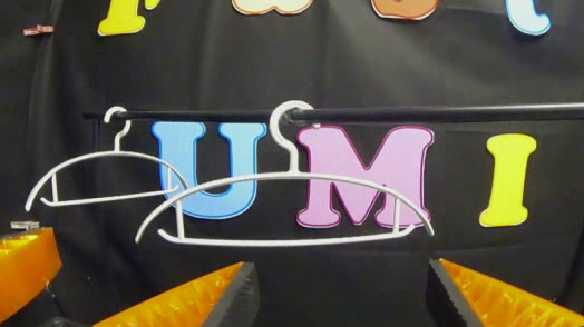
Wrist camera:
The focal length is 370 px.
Q: camera to the spot at pixel 105,87 distance pls
Round it. Say it as you would aloud.
A: Ninety-seven centimetres.
Q: Between the spot at pixel 90,33 and the rail seen at 473,112, which is further from where the shot was taken?
A: The spot at pixel 90,33.
Q: I'd like the distance from the camera to the spot at pixel 534,188. Round it. Say it as you would aloud.
A: Eighty-six centimetres.
Q: For the spot at pixel 56,23 and the spot at pixel 490,116, how much farther from the camera is the first? Round it. Say it as you would aloud.
A: Sixty-two centimetres.
Q: Could you work out the distance between the spot at pixel 399,93 and the rail seen at 473,112? Round it. Say it as you would aloud.
A: Sixty-two centimetres.
Q: Checking: how far is the spot at pixel 327,190 from my camera right now? Round it. Say it as you would aloud.
A: Ninety-three centimetres.
Q: Find the depth of the spot at pixel 399,93. Round it. Say it as you would aloud.
A: Ninety centimetres.
Q: Taking depth into account, what's the distance between the spot at pixel 490,116 and the spot at pixel 105,87? Round it. Say it as you would aloud.
A: One hundred four centimetres.
